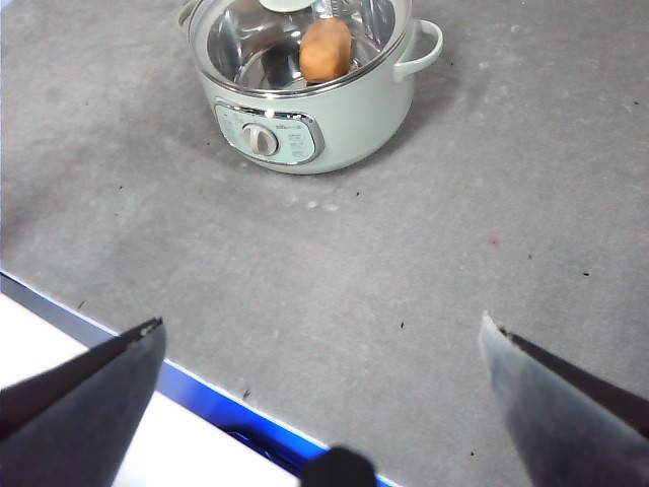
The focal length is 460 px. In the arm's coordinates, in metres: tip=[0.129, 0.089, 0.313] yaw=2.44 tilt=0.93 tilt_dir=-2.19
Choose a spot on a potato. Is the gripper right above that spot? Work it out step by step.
Potato: at (325, 49)
Where the gripper would land: (367, 460)
Offset right in the picture ≈ -0.030 m
Offset up in the picture ≈ 0.403 m
Picture right, in the arm's axes = (cos(yaw), sin(yaw)) = (cos(2.44), sin(2.44)) = (-0.764, 0.645)
Picture up, in the arm's axes = (-sin(yaw), cos(yaw)) = (-0.645, -0.764)
Move = offset right × picture right + offset up × picture up = -0.030 × (-0.764, 0.645) + 0.403 × (-0.645, -0.764) = (-0.237, -0.327) m
Goal = tip + move = (0.129, 0.089) + (-0.237, -0.327) = (-0.108, -0.238) m
Distance to move = √((-0.237)² + (-0.327)²) = 0.404 m
Lined up (within 0.02 m)? 0.404 ≥ 0.02, so no
